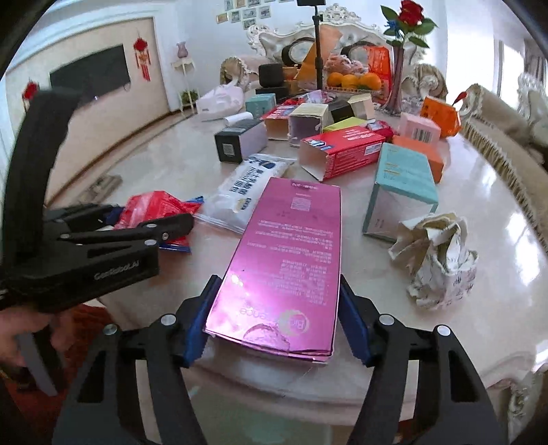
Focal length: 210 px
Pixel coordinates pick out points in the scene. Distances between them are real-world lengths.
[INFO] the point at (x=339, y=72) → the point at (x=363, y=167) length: 712 mm
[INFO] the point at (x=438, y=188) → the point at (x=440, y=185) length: 11 mm
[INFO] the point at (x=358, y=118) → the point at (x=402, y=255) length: 257 mm
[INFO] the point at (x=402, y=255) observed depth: 118 mm
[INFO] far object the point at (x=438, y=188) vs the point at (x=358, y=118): The point at (x=358, y=118)
